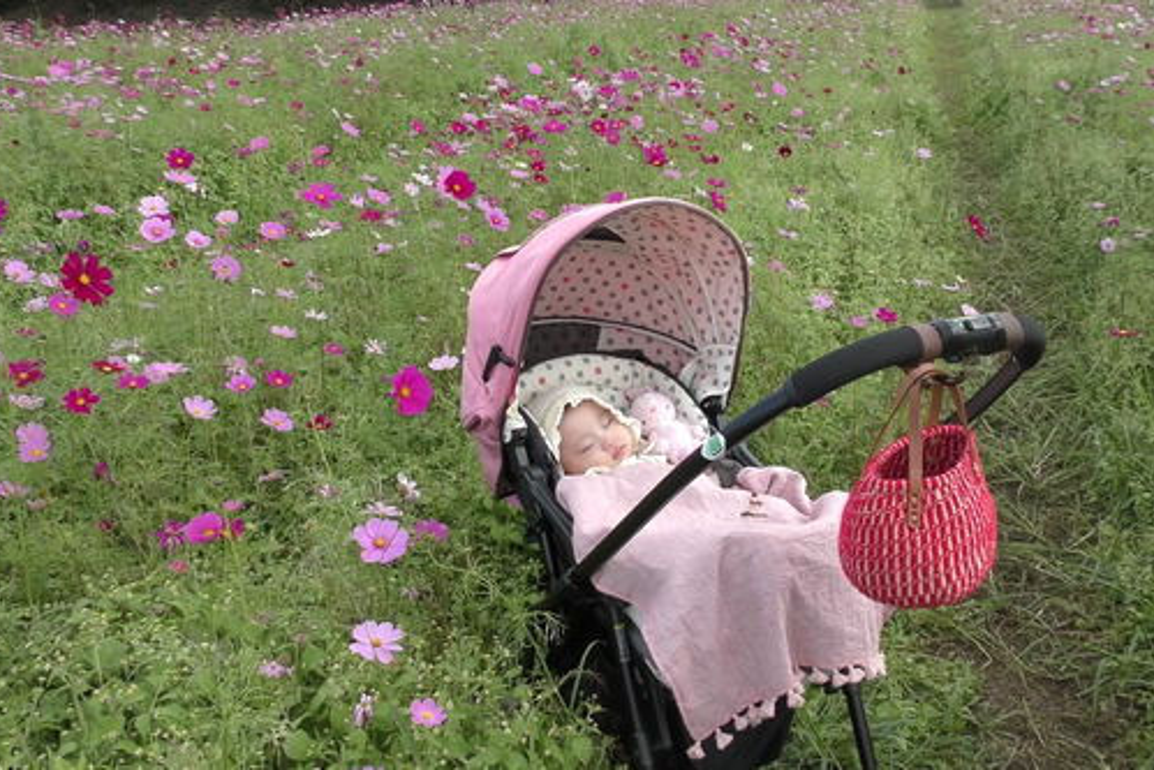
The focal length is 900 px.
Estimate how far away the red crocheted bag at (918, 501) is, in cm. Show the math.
Endpoints: (921, 364), (921, 609)
Physical span ≈ 37.0 cm
Span in the image = 609 - 364 = 245 px
Distance from the camera = focal length × physical span / span in the image = 900 × 37.0 / 245 = 135.9 cm
